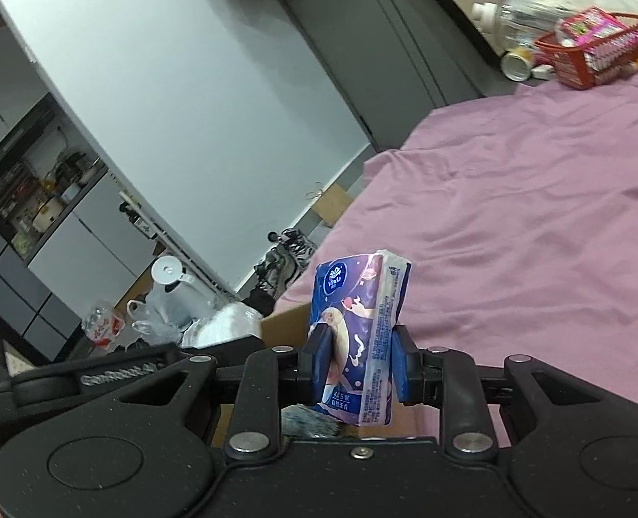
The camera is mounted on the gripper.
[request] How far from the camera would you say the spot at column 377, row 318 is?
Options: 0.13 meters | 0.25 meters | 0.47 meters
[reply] 0.13 meters
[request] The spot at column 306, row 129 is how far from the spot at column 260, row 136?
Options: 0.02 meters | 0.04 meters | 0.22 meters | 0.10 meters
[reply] 0.22 meters
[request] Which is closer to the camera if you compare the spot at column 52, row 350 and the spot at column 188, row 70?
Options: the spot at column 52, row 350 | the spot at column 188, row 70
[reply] the spot at column 188, row 70
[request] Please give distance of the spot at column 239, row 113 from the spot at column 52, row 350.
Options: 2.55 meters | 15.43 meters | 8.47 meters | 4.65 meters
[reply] 2.55 meters
